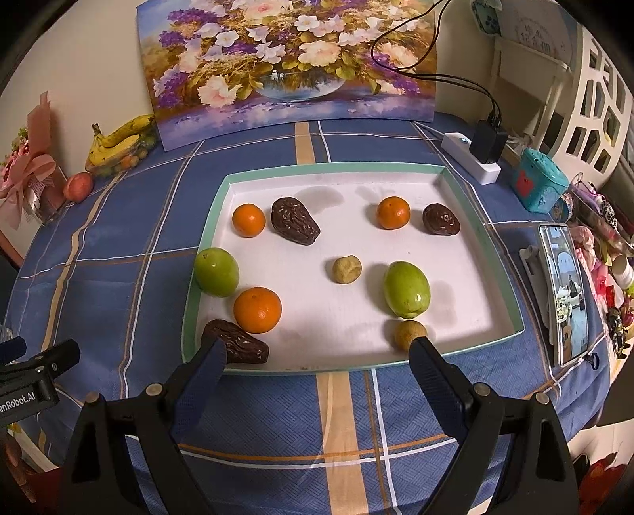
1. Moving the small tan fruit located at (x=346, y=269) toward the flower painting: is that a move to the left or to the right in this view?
Left
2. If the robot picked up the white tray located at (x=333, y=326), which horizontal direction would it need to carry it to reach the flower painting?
Left
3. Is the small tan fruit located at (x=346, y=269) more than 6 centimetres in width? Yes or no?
No
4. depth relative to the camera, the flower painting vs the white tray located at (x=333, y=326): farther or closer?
Farther
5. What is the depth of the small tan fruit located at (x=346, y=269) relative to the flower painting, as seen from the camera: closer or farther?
Closer
